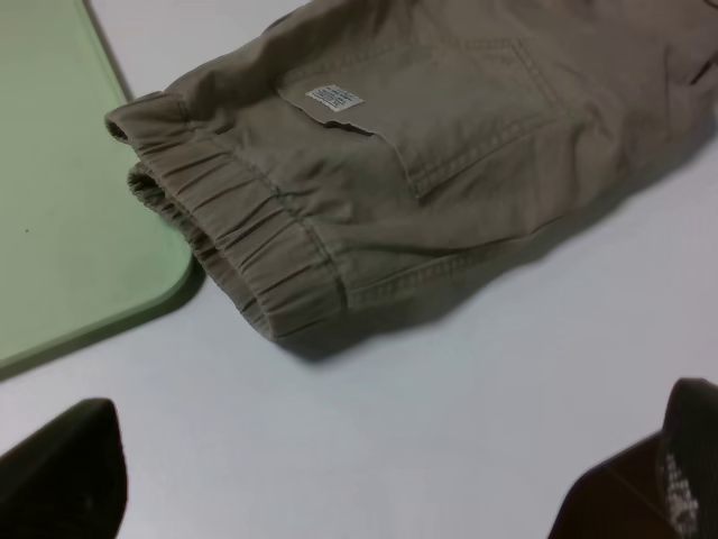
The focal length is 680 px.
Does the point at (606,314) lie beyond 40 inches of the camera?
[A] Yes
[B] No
B
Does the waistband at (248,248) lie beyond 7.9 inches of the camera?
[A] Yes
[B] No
A
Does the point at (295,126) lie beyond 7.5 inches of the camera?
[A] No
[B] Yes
B
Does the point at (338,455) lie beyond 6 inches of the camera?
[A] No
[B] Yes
B
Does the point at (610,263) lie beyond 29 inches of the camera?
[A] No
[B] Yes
A
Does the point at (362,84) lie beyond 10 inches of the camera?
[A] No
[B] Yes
B
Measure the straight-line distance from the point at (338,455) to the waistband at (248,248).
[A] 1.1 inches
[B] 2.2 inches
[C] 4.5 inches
C
